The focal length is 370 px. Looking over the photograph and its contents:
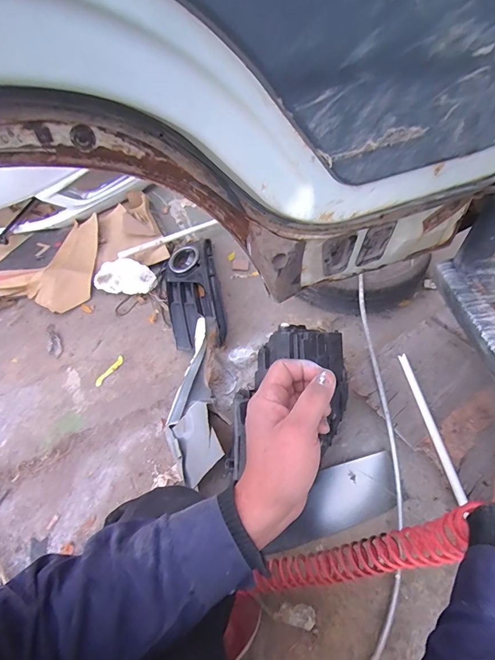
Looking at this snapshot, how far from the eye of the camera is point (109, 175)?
143.9cm

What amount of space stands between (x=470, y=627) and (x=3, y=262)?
154.0cm

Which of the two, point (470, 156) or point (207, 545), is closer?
point (207, 545)

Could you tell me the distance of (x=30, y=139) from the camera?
0.366m

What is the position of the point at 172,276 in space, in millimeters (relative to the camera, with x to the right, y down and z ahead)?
(-255, -178, 1279)

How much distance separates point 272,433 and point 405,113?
0.346 meters

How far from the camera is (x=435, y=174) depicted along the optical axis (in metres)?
0.476

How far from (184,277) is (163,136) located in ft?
2.950

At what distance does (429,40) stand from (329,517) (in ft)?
2.770

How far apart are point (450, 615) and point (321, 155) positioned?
43.1 cm

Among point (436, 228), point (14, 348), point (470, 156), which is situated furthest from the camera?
point (14, 348)

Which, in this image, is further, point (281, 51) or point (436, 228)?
point (436, 228)

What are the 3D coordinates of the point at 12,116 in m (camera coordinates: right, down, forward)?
(-0.204, -0.184, 0.336)

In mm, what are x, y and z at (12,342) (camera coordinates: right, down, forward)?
(-764, 46, 1203)

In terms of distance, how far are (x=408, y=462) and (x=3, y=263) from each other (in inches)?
56.52

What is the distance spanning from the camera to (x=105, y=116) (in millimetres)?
347

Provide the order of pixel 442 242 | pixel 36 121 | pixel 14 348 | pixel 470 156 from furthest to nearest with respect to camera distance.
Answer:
pixel 14 348 > pixel 442 242 > pixel 470 156 > pixel 36 121

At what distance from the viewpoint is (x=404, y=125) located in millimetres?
398

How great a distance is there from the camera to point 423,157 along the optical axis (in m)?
0.438

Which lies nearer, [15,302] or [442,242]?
[442,242]

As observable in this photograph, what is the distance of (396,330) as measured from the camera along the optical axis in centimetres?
120.9

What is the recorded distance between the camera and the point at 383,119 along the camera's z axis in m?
0.383

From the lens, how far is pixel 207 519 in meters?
0.295
